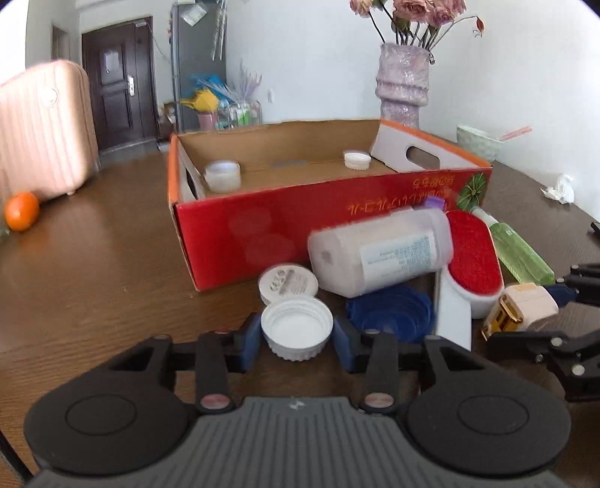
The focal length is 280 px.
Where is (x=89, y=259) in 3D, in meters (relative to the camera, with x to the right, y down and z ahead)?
(-0.201, 0.008, 0.215)

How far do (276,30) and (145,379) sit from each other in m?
1.942

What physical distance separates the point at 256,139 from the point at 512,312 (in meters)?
0.350

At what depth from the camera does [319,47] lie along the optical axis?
109.8 cm

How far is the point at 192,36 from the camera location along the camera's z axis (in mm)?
2017

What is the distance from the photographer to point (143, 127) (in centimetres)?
362.9

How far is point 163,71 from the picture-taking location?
10.707 ft

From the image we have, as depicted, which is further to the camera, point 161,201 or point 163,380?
point 161,201

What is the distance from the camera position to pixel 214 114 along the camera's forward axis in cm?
208.5

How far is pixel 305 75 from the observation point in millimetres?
1274

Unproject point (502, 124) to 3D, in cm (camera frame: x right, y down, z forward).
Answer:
(52.0, -32.2, 52.0)

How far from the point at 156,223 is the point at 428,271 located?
25.5 centimetres

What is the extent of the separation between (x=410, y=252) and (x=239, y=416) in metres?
0.132

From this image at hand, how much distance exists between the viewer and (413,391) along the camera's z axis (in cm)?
12.7

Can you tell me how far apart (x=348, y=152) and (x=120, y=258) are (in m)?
0.355

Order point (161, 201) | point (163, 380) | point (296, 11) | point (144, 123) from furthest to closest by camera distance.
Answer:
point (144, 123), point (296, 11), point (161, 201), point (163, 380)

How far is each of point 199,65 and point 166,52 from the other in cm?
173.7

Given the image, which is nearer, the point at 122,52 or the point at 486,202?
the point at 486,202

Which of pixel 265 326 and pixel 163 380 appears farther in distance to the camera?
pixel 265 326

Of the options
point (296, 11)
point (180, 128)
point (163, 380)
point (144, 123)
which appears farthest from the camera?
point (144, 123)

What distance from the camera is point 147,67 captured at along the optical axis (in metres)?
3.114

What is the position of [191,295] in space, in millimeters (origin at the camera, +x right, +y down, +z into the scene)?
(-76, 31, 187)

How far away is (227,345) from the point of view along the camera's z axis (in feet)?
0.336
